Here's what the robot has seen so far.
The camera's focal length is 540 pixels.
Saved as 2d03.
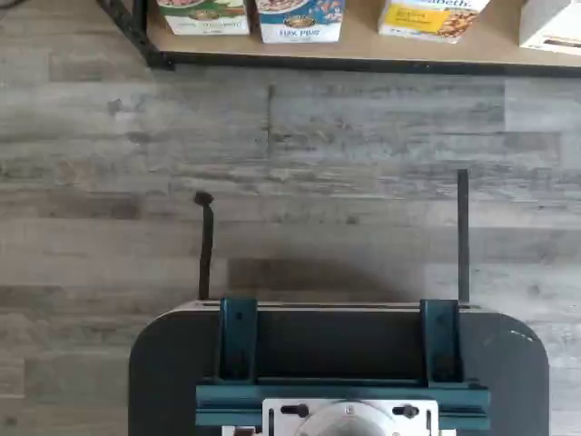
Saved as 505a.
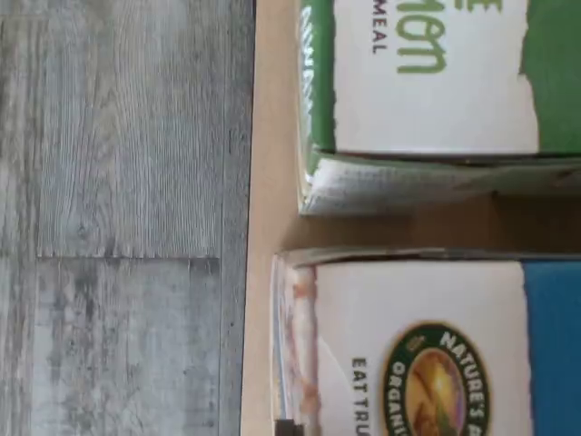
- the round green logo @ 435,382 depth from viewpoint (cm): 10.7
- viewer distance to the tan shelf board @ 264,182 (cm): 31.5
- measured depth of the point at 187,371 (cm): 38.9
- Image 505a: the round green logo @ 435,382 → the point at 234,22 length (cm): 35.3
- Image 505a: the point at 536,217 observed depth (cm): 31.2
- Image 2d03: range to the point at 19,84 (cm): 100.4
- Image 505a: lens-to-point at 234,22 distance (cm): 40.2
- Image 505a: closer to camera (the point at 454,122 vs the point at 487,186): point at 454,122
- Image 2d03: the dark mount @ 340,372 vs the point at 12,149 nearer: dark mount @ 340,372
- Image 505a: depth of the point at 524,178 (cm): 14.0
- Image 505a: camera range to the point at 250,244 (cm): 31.5
